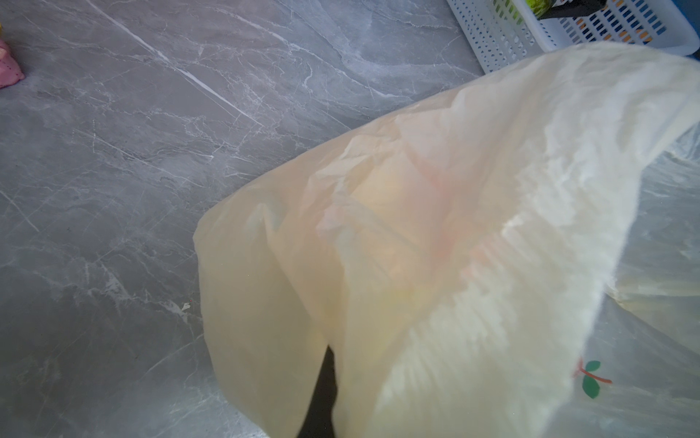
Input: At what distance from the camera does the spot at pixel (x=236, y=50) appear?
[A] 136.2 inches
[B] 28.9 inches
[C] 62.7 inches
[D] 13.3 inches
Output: D
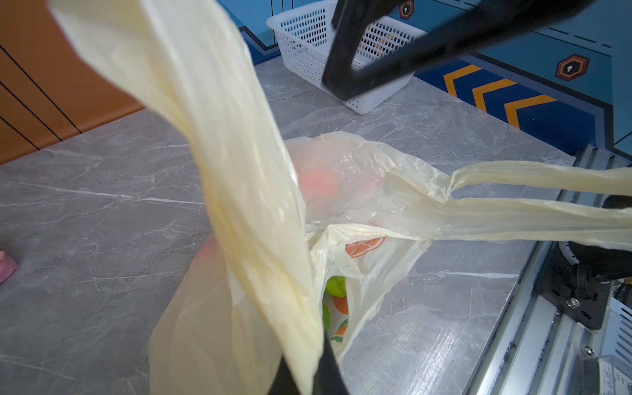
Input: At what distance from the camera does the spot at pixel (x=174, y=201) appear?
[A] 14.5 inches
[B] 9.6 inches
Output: A
